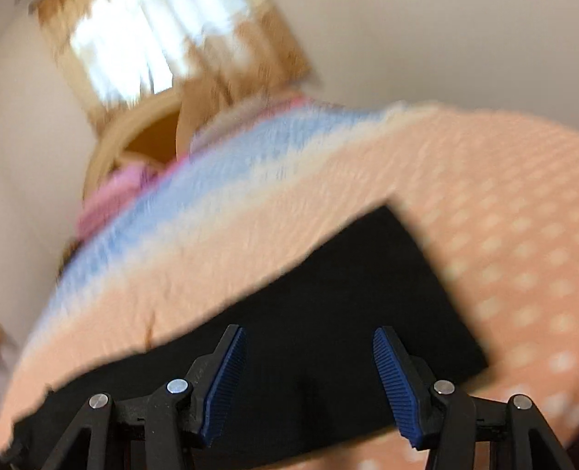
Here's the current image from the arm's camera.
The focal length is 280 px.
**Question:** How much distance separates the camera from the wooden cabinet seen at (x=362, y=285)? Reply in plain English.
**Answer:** I'd need a view that shows the wooden cabinet, and this one doesn't.

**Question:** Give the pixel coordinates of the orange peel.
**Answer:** This photo doesn't show any orange peel.

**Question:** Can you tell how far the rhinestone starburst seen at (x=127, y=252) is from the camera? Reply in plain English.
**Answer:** This image doesn't seem to have a rhinestone starburst in it.

